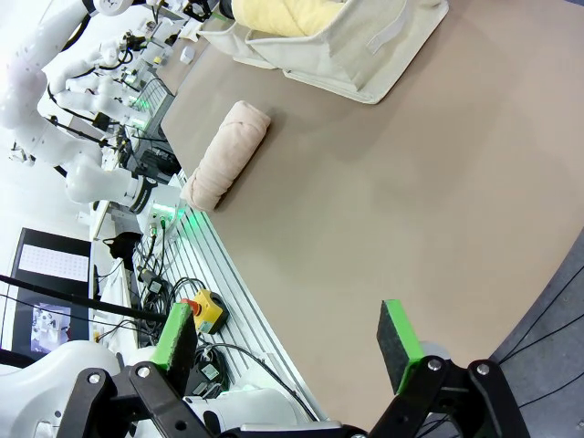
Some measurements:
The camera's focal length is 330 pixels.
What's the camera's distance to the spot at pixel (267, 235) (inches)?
Around 19.6 inches.
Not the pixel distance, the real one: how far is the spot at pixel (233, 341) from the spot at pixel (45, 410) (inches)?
Around 18.2 inches.
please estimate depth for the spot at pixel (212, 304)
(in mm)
Around 728 millimetres.
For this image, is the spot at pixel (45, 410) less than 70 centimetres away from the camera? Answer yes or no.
Yes.
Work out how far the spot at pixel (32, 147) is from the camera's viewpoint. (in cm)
Around 70.6 centimetres.
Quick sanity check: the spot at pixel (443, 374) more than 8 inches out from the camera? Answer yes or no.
No.
